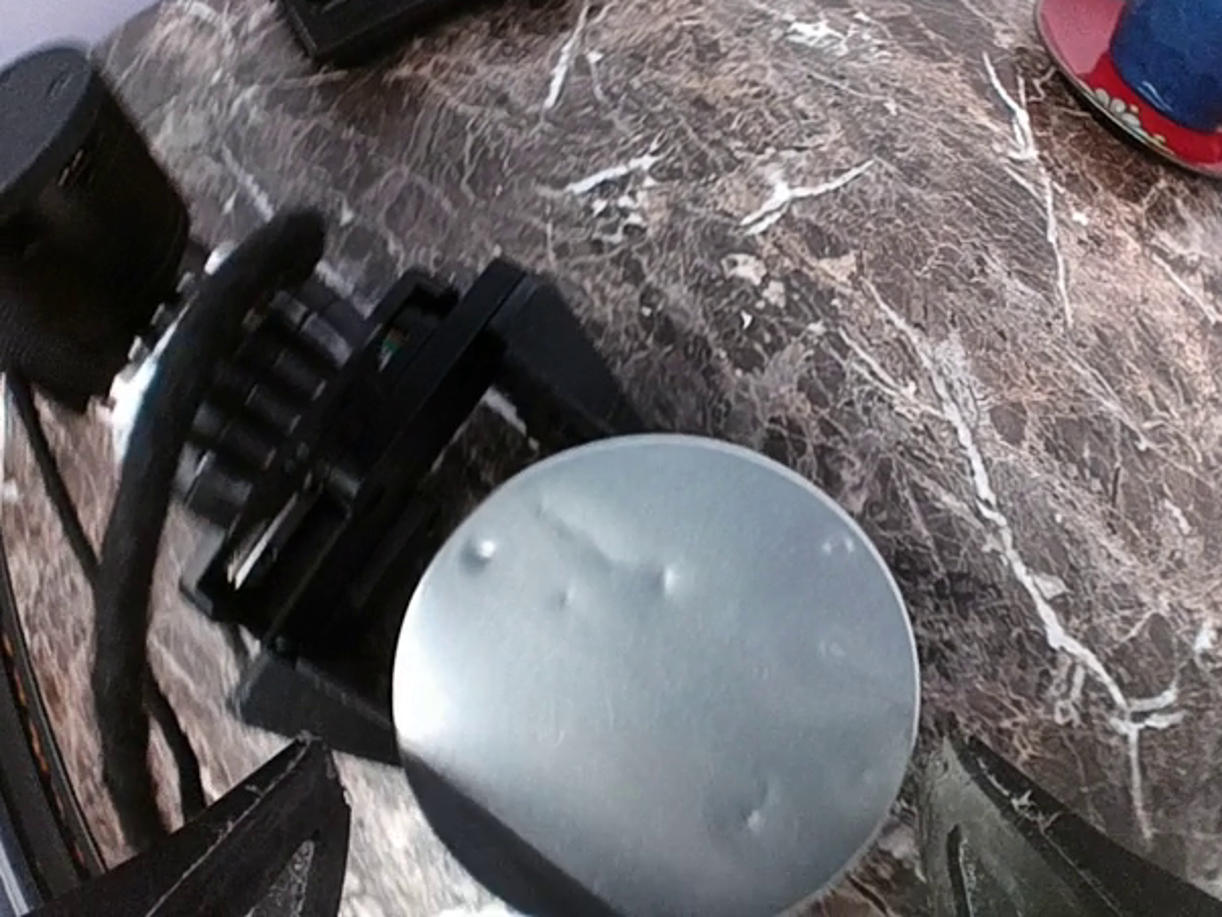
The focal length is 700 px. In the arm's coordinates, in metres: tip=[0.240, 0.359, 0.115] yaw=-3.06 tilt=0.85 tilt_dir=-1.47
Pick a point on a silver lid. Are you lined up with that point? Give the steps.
Silver lid: at (657, 657)
Going straight down, the gripper lands at: (634, 782)
Gap right in the image ~ 0.004 m
Gap up in the image ~ 0.019 m
Image right, in the arm's axes = (cos(yaw), sin(yaw)) = (cos(-3.06), sin(-3.06)) = (-0.997, -0.082)
Image up, in the arm's axes = (-sin(yaw), cos(yaw)) = (0.082, -0.997)
Move = gap right * image right + gap up * image up = 0.004 * (-0.997, -0.082) + 0.019 * (0.082, -0.997) = (-0.002, -0.019) m
New position = tip + move = (0.240, 0.359) + (-0.002, -0.019) = (0.238, 0.340) m
Distance to move = sqrt((-0.002)**2 + (-0.019)**2) = 0.019 m
Lined up (within 0.02 m)? 0.019 < 0.02, so yes
